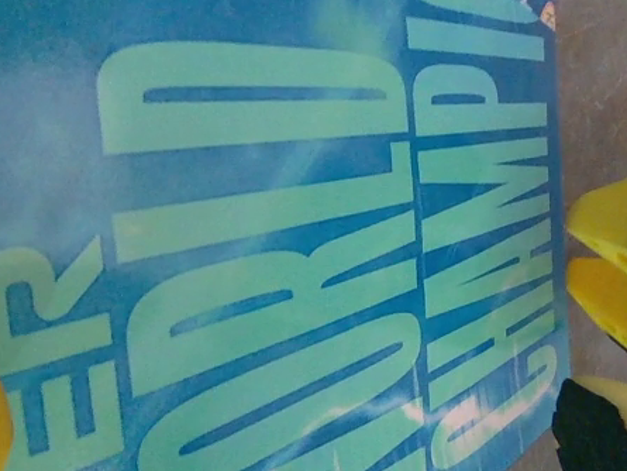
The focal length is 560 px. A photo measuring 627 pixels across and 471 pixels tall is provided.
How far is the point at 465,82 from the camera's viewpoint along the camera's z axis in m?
0.212

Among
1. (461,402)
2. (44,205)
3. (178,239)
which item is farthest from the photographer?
(461,402)

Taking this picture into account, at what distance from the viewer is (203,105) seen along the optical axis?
12.8 cm

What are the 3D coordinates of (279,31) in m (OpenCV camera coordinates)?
(-0.009, -0.054, 0.144)

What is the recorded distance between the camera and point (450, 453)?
0.217 meters

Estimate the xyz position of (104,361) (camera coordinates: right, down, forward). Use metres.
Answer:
(-0.044, 0.026, 0.114)

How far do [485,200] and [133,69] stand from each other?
0.157m

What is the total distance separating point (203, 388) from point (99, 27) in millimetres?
85

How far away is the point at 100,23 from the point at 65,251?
0.047m

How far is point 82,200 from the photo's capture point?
0.357 ft

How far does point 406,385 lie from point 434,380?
0.70 inches

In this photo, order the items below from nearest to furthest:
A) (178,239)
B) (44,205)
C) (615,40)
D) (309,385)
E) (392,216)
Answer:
(44,205) < (178,239) < (309,385) < (392,216) < (615,40)

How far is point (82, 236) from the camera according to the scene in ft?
0.358

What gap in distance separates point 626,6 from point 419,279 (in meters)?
0.273

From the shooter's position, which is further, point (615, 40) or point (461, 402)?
point (615, 40)

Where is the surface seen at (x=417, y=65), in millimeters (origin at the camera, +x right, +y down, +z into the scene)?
(36, -58, 189)

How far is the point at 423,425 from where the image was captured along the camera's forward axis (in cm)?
20.3

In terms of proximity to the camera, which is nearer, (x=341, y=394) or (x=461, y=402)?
(x=341, y=394)

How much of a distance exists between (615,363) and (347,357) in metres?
0.251

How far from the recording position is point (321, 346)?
0.534 ft

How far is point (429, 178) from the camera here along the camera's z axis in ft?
0.648

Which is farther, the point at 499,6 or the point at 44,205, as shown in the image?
the point at 499,6

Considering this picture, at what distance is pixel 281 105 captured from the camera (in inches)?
5.76
